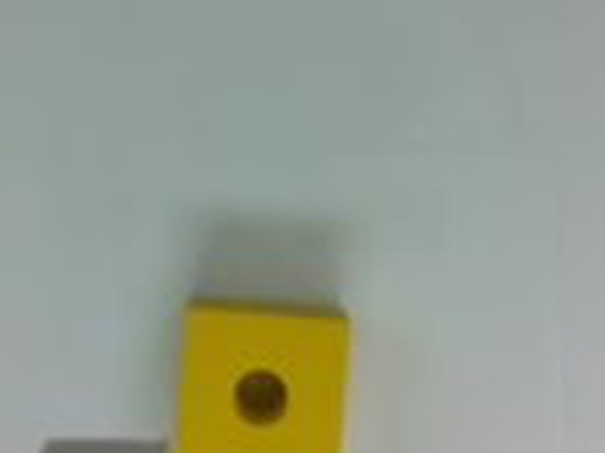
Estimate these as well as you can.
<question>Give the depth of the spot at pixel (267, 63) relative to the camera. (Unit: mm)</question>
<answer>389 mm.</answer>
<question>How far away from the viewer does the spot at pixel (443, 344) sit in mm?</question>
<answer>398 mm.</answer>
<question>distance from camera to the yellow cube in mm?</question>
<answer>383 mm.</answer>
